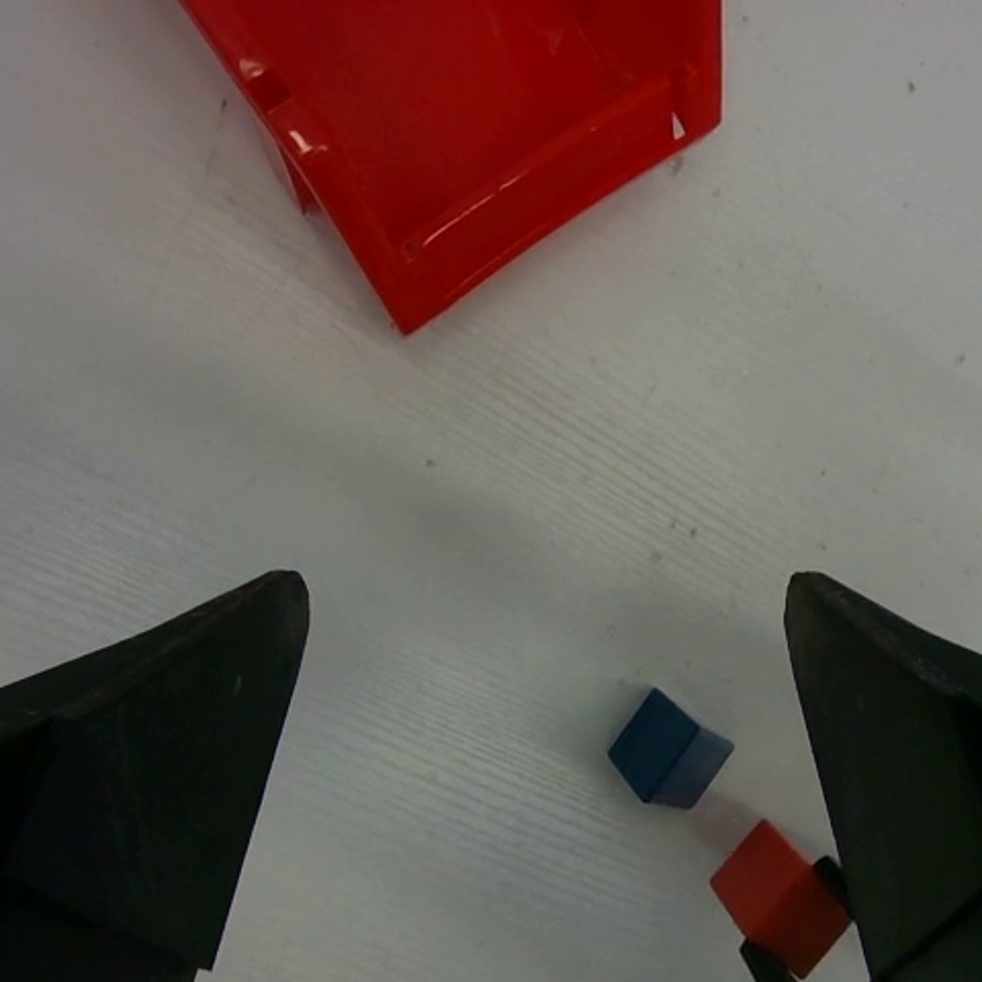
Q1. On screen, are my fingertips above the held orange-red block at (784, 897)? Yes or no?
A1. Yes.

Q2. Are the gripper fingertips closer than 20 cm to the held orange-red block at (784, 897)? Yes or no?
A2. Yes

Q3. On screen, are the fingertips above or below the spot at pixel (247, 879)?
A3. The fingertips appear above the spot at pixel (247, 879) in the 2D image.

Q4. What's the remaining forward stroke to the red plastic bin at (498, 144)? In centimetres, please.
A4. The red plastic bin at (498, 144) is 17.2 cm ahead.

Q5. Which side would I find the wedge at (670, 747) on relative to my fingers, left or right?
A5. I'm going with right.

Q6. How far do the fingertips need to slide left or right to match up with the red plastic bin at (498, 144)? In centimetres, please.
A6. I'd say 1.7 cm to the left.

